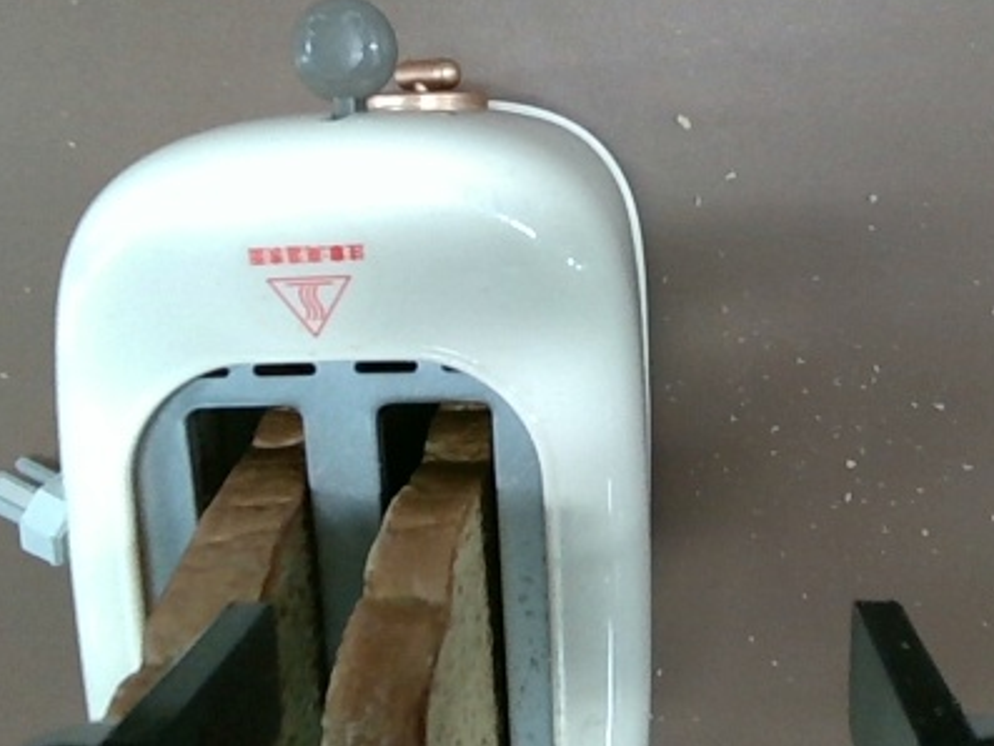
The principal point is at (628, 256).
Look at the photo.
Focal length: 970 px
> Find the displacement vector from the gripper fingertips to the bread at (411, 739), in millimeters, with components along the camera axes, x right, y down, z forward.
(-25, 15, -9)
